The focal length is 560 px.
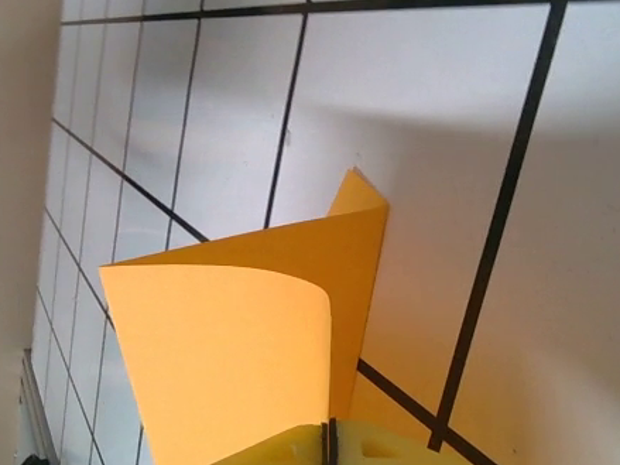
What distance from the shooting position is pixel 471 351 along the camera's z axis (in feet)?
0.417

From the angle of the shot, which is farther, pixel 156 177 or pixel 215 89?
pixel 156 177

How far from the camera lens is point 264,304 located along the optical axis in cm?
12.3

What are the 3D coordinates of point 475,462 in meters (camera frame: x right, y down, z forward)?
(0.038, 0.052, 0.124)

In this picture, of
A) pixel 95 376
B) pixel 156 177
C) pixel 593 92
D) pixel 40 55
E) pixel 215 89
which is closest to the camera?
pixel 593 92

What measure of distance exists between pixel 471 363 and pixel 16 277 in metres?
0.701

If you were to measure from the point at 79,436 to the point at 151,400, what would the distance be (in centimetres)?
36.5

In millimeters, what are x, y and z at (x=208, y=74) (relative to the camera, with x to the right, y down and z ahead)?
(-47, -73, 261)

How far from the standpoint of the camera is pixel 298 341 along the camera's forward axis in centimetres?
12.4

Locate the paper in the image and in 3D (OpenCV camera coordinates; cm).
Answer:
(236, 342), at (-1.7, 2.6, 12.9)

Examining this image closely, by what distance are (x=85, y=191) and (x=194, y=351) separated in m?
0.375

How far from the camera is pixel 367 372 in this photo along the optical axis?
0.512 feet

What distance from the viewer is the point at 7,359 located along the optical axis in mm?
725

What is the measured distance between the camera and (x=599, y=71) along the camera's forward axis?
0.344 feet

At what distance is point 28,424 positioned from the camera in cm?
67.5

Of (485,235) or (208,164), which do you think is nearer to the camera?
(485,235)

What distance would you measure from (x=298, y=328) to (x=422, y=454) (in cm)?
5.1

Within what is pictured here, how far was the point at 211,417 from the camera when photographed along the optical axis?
0.456 feet
